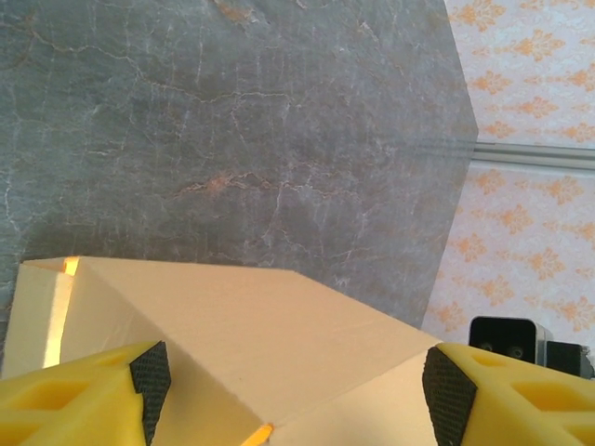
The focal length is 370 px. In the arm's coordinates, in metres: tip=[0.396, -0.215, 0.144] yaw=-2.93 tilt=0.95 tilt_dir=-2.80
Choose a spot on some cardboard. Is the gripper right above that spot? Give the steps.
Cardboard: at (271, 348)
Where the gripper would land: (141, 281)
Error right in the image ≈ 0.012 m
Error up in the image ≈ -0.013 m
Image right, in the arm's axes = (cos(yaw), sin(yaw)) = (cos(-2.93), sin(-2.93)) = (-0.978, -0.210)
Image up, in the arm's axes = (-sin(yaw), cos(yaw)) = (0.210, -0.978)
Move = error right * image right + error up * image up = 0.012 * (-0.978, -0.210) + (-0.013) * (0.210, -0.978) = (-0.014, 0.010) m
New position = tip + move = (0.396, -0.215) + (-0.014, 0.010) = (0.382, -0.205) m
Length of the move = sqrt((-0.014)^2 + 0.010^2) = 0.017 m
Lined up (within 0.02 m)? 0.017 < 0.02, so yes
